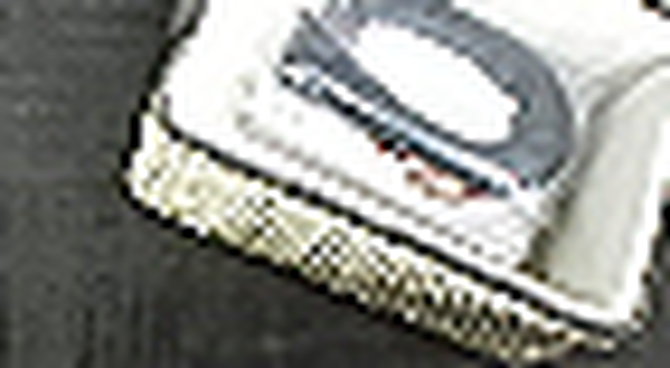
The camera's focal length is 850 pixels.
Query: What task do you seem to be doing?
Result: I can't tell for certain, but it may involve putting items into a container or taking them out.
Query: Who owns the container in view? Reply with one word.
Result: Unknown
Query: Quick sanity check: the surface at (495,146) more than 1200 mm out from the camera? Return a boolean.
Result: false
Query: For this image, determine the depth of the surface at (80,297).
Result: 671 mm
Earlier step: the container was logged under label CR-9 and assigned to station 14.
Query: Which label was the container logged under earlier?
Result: The container was logged under label CR-9.
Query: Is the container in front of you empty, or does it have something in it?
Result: It has something in it
